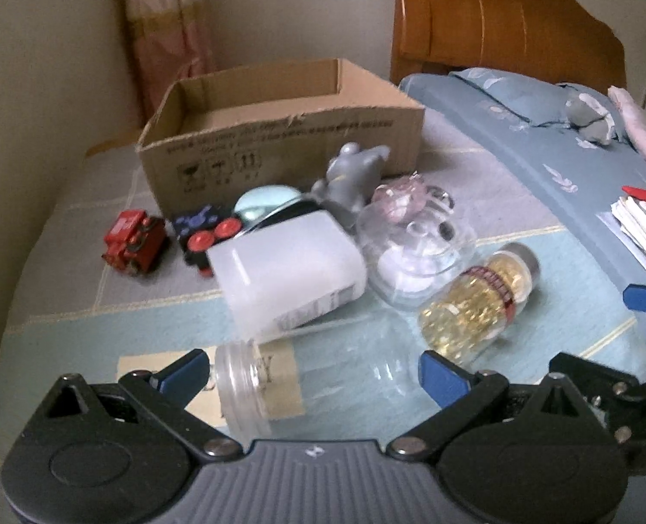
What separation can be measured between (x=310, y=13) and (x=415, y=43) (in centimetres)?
40.3

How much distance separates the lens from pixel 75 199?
11.65 inches

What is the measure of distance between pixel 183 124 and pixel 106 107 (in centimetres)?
39.7

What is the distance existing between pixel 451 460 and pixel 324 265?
5.31 inches

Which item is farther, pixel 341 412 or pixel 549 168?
pixel 549 168

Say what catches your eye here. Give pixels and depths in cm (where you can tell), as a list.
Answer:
- blanket (103, 314): 19.7 cm
- clear empty bottle (318, 370)

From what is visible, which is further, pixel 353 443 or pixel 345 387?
pixel 345 387

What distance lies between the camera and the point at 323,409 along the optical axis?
0.16 m

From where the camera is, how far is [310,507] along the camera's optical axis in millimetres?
41

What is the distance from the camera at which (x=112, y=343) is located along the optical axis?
0.18m

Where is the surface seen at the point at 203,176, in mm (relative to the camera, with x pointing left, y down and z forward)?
(97, -71, 243)

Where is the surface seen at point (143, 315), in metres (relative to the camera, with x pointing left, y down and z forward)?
(0.126, 0.037, 0.199)

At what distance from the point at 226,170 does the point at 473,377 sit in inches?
9.04

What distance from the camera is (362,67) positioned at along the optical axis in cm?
114.1

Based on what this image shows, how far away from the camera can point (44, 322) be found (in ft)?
0.61

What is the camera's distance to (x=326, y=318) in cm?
20.0

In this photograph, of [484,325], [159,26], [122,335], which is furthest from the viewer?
[159,26]

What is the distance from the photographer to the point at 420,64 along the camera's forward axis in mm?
994
